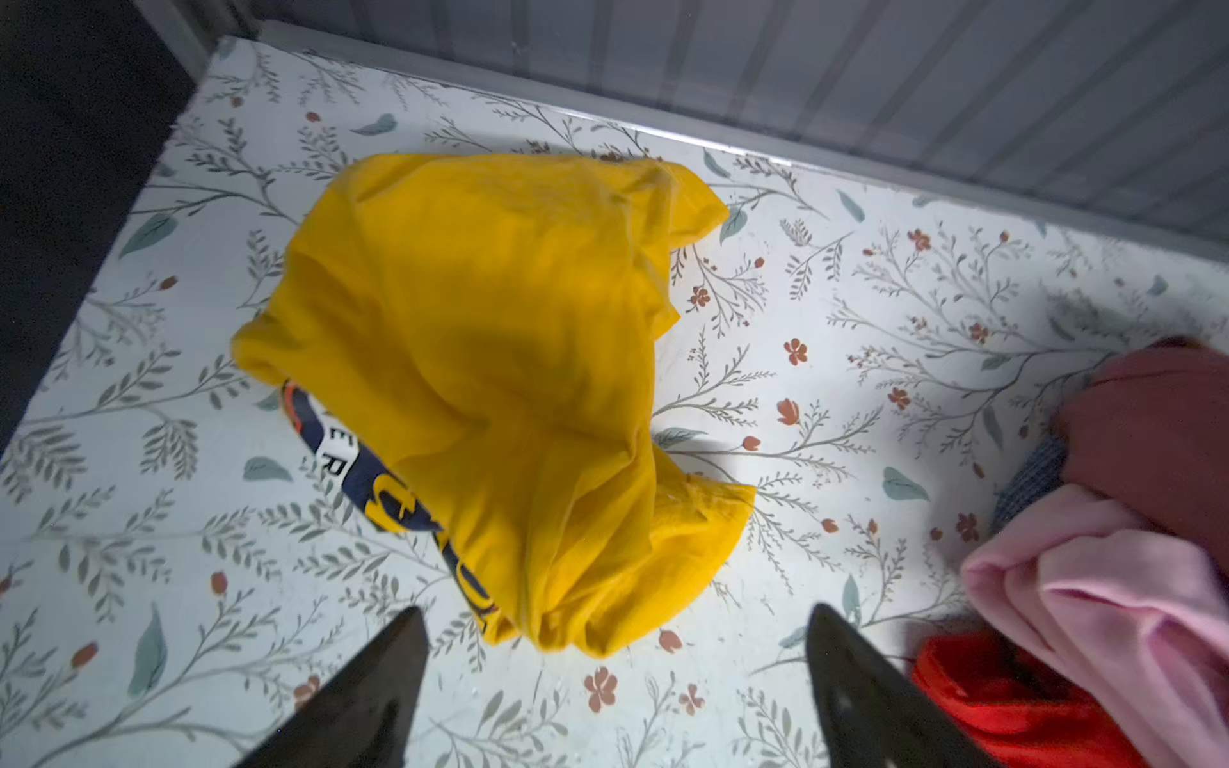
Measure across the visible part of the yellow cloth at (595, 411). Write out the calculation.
Physical size ≈ 22.2 cm
Opposite edges: (367, 159), (727, 556)
Size in pixels = √((727 − 367)² + (556 − 159)²) = 536 px
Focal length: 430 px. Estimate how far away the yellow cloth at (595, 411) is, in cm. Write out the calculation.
Distance = focal length × physical size / size in pixels = 430 × 22.2 / 536 = 17.8 cm
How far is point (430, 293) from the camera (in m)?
0.169
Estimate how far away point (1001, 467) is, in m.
0.280
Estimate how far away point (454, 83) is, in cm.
31.5
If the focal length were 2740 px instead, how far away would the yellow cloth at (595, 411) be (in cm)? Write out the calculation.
Distance = focal length × physical size / size in pixels = 2740 × 22.2 / 536 = 113.5 cm
